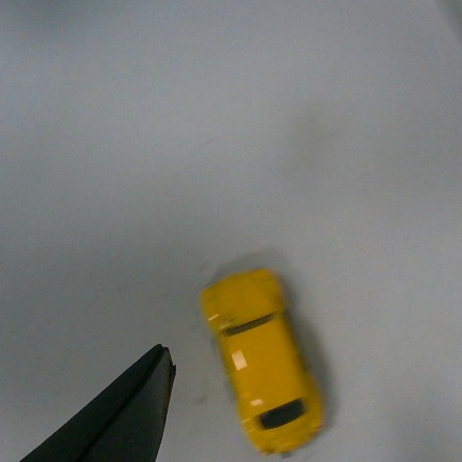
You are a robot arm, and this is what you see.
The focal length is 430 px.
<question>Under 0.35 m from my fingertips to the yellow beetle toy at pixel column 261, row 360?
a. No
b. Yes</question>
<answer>b.</answer>
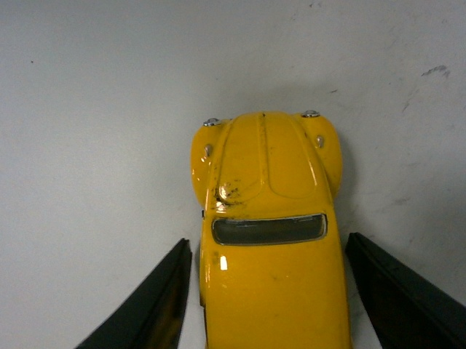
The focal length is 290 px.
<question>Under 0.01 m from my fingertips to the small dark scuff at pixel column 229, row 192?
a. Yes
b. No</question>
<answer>b.</answer>
